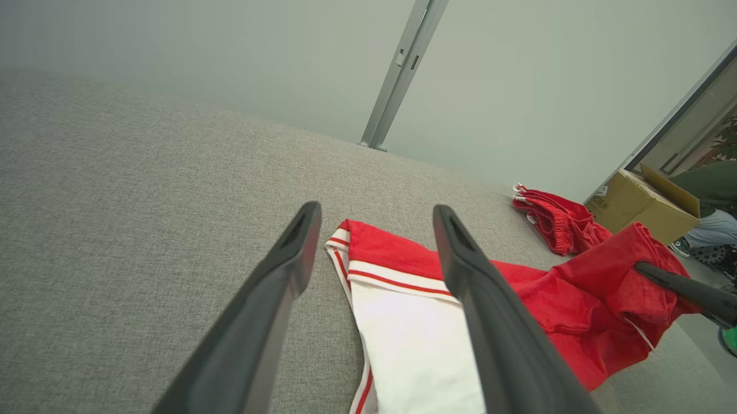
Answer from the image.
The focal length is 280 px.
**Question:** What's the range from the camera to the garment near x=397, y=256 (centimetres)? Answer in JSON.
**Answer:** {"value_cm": 26.5}

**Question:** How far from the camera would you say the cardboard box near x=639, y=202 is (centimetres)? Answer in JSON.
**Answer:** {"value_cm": 93.9}

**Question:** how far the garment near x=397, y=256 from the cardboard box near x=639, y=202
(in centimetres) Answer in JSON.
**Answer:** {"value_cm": 113.2}

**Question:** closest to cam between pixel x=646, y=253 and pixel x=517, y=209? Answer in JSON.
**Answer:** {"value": "pixel x=646, y=253"}

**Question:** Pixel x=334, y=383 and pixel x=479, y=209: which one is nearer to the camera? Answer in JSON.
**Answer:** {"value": "pixel x=334, y=383"}

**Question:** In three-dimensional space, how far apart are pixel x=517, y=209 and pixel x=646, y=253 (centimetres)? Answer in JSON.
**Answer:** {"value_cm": 22.2}

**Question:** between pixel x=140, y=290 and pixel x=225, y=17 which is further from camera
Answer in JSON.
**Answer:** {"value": "pixel x=225, y=17"}

